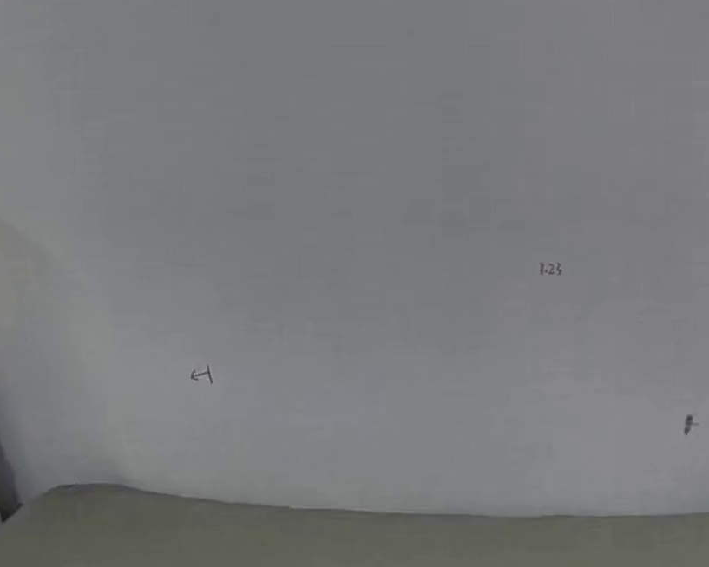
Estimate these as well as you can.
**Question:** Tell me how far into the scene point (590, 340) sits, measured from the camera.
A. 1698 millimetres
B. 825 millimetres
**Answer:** B

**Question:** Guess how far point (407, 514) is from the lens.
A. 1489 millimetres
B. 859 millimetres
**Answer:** B

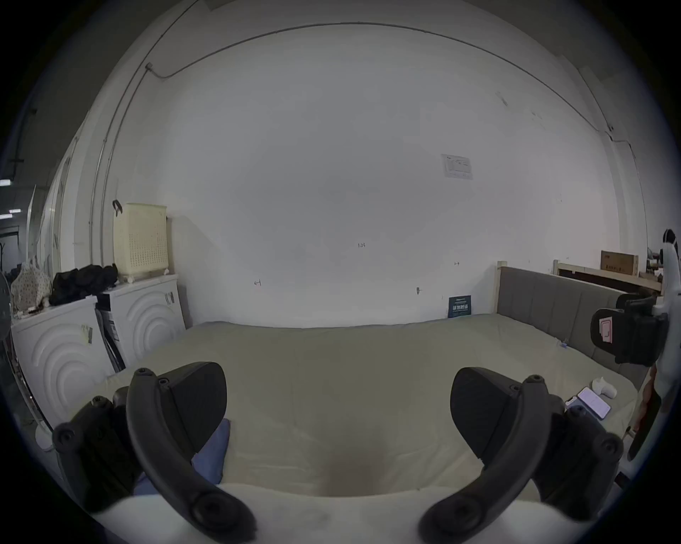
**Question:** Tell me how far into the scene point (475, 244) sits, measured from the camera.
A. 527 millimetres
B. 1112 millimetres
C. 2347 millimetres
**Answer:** B

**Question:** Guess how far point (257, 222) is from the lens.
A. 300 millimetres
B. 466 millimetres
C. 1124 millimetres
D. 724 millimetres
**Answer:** C

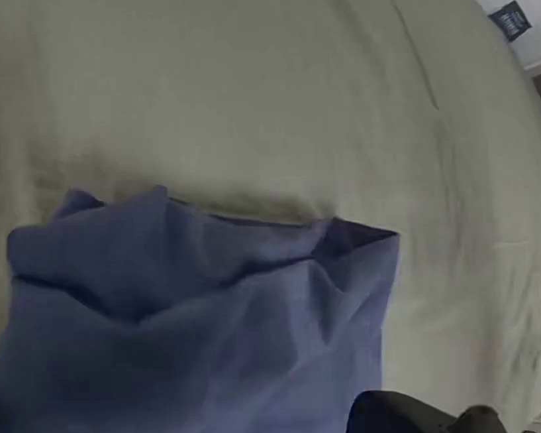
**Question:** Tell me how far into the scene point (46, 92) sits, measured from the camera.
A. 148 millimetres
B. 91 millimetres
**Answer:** A

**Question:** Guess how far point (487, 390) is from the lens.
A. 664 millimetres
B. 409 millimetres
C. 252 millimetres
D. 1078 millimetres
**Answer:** B

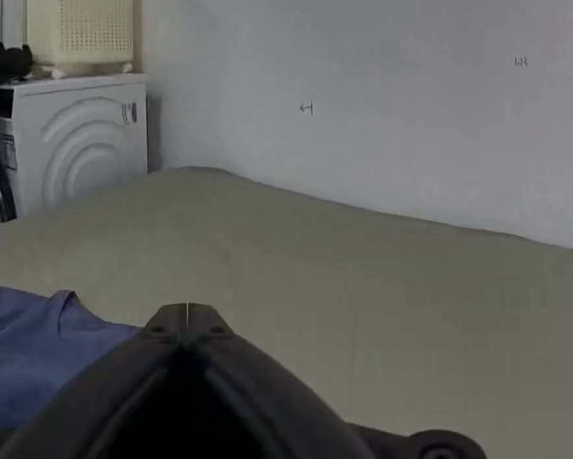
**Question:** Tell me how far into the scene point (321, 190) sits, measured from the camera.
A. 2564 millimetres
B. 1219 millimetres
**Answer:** B

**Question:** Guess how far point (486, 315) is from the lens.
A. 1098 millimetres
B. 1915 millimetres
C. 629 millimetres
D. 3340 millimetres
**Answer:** C

